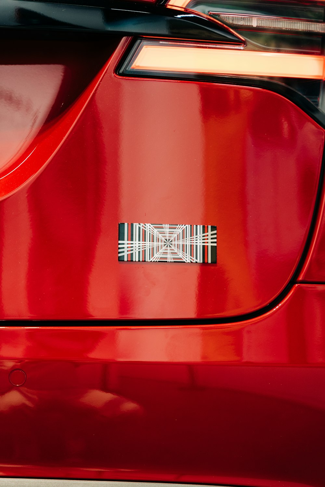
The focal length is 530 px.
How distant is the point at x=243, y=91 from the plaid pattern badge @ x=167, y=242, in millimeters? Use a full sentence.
A straight line from the plaid pattern badge @ x=167, y=242 to the point at x=243, y=91 would be 182 mm long.
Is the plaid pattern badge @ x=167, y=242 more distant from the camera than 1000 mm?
no
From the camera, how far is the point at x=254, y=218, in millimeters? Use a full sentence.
In camera coordinates, the point at x=254, y=218 has a depth of 576 mm.
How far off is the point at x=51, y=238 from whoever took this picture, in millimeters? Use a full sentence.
The point at x=51, y=238 lies at roughly 562 mm from the camera.
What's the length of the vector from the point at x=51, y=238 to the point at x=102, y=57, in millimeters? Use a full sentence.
The point at x=102, y=57 lies at a distance from the point at x=51, y=238 of about 200 mm.
